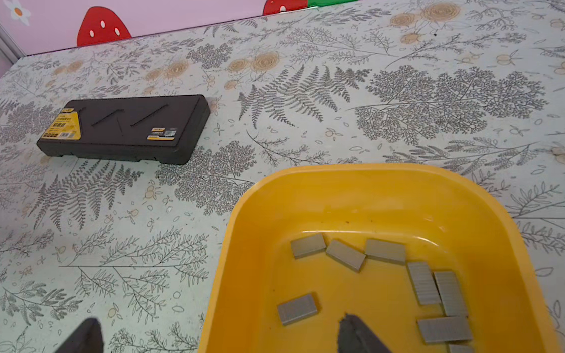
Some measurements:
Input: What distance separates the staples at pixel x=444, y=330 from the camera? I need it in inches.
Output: 9.3
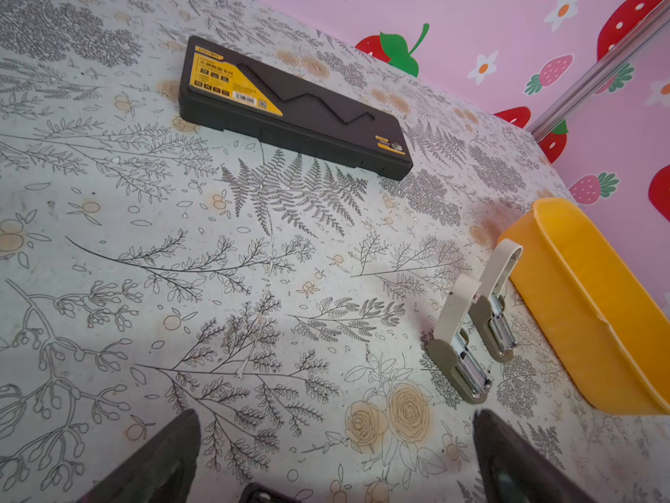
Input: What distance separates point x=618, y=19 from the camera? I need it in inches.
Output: 22.9
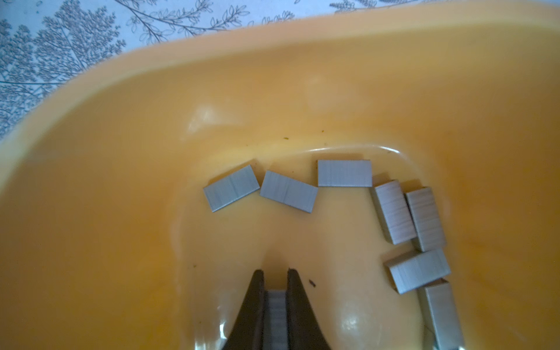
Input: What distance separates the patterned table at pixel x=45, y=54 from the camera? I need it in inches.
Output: 4.5
